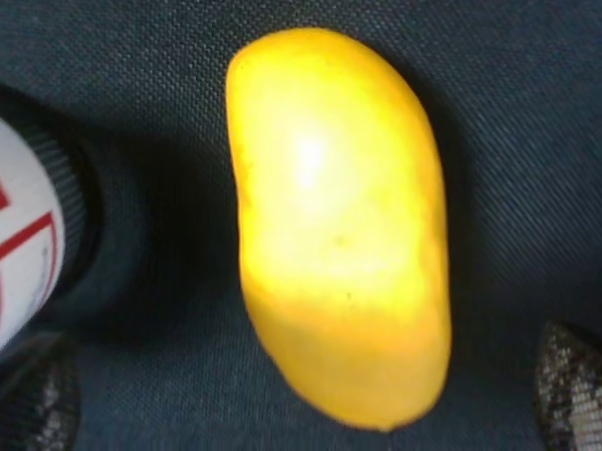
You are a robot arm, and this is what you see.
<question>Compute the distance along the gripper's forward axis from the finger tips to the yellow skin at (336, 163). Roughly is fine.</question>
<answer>~5 cm</answer>
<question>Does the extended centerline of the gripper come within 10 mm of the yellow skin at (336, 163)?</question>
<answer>No</answer>
